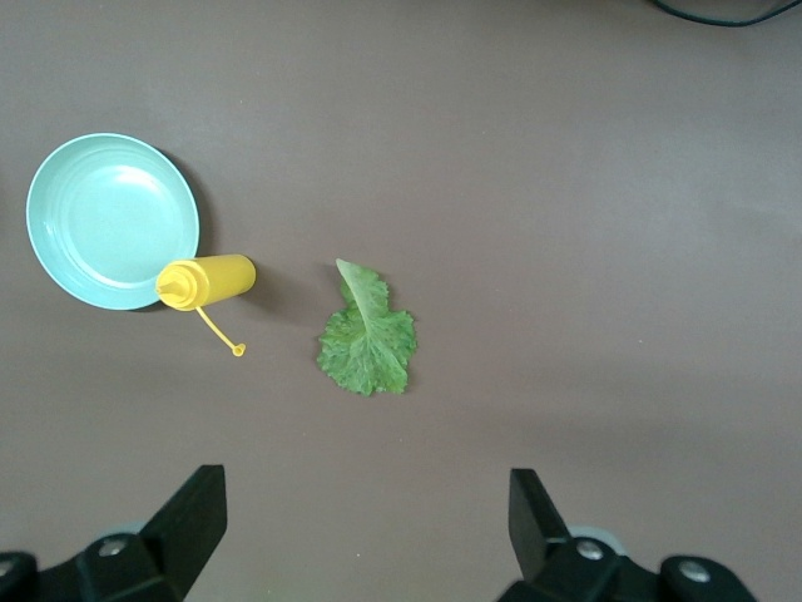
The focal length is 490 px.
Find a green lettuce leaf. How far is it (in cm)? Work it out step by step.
Position in the image: (366, 336)
Edge pixels: (356, 392), (382, 279)
Size in pixels = √((382 - 356)² + (392 - 279)²) = 116 px
Physical size ≈ 14.3 cm
Distance = focal length × physical size / size in pixels = 490 × 14.3 / 116 = 60.4 cm
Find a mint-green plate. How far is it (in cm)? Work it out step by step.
Position in the image: (110, 218)
Edge pixels: (57, 283), (163, 155)
Size in pixels = √((163 - 57)² + (283 - 155)²) = 166 px
Physical size ≈ 19.7 cm
Distance = focal length × physical size / size in pixels = 490 × 19.7 / 166 = 58.2 cm
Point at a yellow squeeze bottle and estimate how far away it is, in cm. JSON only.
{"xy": [207, 281], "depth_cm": 44.6}
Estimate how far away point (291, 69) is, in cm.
54.2
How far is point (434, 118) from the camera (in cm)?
54.6
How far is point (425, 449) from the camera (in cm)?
60.6
